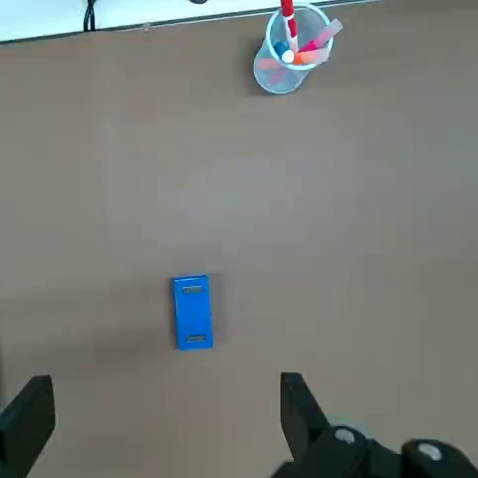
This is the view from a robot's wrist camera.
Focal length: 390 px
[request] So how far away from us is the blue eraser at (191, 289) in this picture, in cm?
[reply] 56.5
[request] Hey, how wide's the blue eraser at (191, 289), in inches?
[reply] 2.0
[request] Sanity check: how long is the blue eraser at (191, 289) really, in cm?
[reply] 10.9
